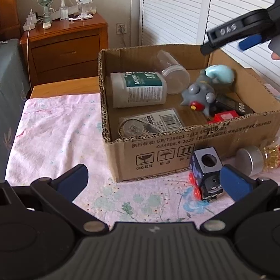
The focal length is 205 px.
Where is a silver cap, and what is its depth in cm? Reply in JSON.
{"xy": [251, 161], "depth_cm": 23.0}
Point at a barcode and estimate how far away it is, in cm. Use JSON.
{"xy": [151, 121], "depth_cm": 29.1}
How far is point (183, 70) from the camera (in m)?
0.340
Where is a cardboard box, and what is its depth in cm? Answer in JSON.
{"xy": [204, 139], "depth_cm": 22.8}
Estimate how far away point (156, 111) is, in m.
0.307
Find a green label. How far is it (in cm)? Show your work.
Position in the image: (144, 79)
Edge pixels: (125, 79), (159, 78)
Span in the image = √((159 - 125)² + (79 - 78)²) = 34 px
Actual span ≈ 5.5 cm
Distance = focal length · actual span / span in the image = 205 · 5.5 / 34 = 33.2 cm
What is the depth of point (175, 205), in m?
0.225
